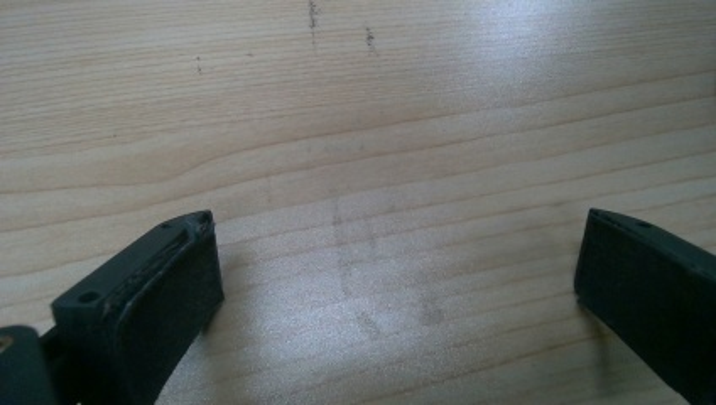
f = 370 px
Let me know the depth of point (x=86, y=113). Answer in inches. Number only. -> 5.2
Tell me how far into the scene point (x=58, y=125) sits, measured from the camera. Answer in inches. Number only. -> 5.2
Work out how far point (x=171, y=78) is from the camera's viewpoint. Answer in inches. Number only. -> 5.5
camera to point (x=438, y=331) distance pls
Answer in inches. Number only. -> 4.1
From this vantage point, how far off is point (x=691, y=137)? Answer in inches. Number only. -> 5.1
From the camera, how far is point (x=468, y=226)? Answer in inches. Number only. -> 4.6
